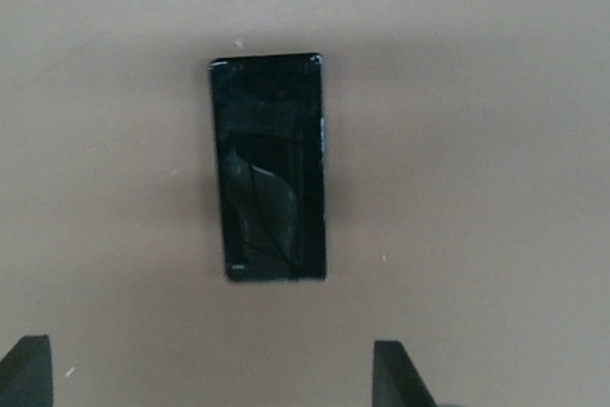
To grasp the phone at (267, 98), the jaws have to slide right.
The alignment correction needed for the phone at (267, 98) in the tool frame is 0.022 m to the right and 0.073 m up.
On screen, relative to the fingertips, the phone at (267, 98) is higher.
